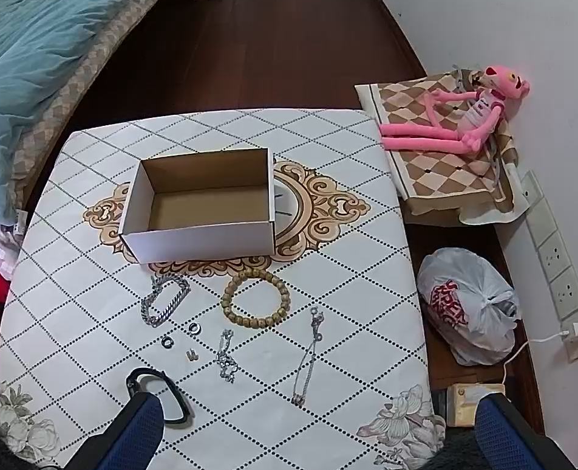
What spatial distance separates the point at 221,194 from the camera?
507 mm

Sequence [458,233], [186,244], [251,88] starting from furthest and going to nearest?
[251,88] > [458,233] > [186,244]

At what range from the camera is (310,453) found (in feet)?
1.070

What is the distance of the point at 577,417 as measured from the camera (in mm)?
515

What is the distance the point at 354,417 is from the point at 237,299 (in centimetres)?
18.6

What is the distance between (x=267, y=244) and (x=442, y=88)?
2.733ft

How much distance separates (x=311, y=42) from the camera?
162.2 centimetres

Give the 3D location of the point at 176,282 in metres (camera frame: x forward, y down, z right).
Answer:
(0.436, 0.054, -0.136)

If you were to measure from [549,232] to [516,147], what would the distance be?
0.244m

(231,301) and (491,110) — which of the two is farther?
(491,110)

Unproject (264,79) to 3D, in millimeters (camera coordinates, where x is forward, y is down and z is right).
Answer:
(1424, -629, -107)

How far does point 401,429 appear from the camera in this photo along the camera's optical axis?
33.5 cm

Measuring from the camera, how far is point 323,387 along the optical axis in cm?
36.6

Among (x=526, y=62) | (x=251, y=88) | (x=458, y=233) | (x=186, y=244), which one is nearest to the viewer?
(x=186, y=244)

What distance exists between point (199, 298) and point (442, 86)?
92.1 centimetres

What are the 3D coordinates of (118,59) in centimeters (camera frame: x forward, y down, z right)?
(160.4, -90.4, -86.2)

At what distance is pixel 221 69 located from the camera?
58.35 inches

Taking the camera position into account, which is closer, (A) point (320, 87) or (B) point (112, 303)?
(B) point (112, 303)

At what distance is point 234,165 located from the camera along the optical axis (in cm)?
48.6

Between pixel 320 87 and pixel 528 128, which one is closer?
pixel 528 128

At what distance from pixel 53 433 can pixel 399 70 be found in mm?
1691

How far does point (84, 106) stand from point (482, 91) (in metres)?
1.490

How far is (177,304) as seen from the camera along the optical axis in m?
0.419
